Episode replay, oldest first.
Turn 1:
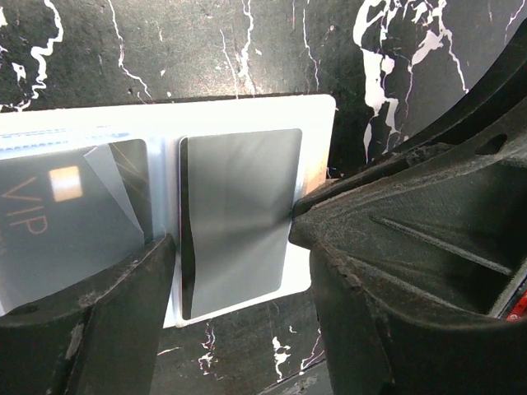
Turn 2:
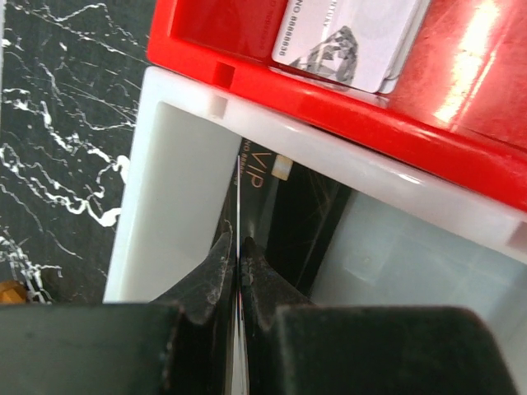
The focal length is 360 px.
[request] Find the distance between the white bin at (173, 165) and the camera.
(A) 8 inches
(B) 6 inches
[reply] B
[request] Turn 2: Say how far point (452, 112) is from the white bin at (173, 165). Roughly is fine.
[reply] 5 inches
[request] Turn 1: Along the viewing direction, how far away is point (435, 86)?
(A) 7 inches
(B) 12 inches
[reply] A
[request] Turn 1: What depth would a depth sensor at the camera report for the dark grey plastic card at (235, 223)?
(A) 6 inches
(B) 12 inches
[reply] A
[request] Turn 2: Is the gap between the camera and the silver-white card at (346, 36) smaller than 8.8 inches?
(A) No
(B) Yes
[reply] B
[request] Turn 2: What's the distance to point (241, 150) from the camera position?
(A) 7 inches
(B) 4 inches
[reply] A
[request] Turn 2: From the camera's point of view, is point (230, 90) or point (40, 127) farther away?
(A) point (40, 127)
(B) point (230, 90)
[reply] A
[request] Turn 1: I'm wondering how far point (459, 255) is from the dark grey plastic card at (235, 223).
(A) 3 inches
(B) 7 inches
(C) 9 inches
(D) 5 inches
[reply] A
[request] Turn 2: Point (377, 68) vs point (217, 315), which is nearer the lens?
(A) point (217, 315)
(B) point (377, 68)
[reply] A
